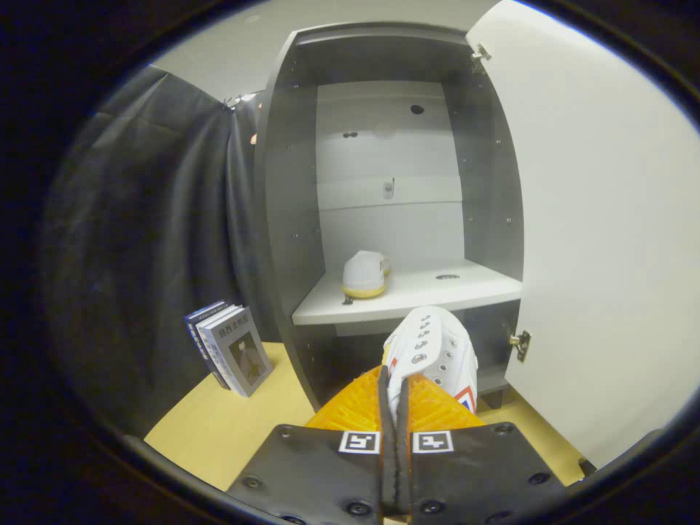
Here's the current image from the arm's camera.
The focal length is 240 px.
Operator: Give me the depth of the spot at [415, 108]. Use m. Reply in plain English.
Robot: The distance from the camera to the spot at [415, 108] comes out to 0.495 meters.
Operator: Which is farther out, the spot at [473, 142] or the shoe cabinet at [288, 219]? Reply in plain English.
Robot: Out of the spot at [473, 142] and the shoe cabinet at [288, 219], the one further from the camera is the spot at [473, 142].
Operator: Judging from the image, how far is the shoe cabinet at [288, 219] from the spot at [473, 142]? Use m. Reply in plain English.
Robot: distance from the shoe cabinet at [288, 219] to the spot at [473, 142] is roughly 0.409 meters
Operator: Depth of the spot at [240, 299] from the viewer? Use m. Reply in plain English.
Robot: The distance between the lens and the spot at [240, 299] is 0.847 meters.
Operator: Depth reading at the spot at [324, 402]? Use m. Reply in plain English.
Robot: The picture puts the spot at [324, 402] at a depth of 0.346 meters.
Operator: what is distance of the spot at [497, 251] to the camera
Use m. Reply in plain English.
Robot: In this image, the depth of the spot at [497, 251] is roughly 0.380 meters.
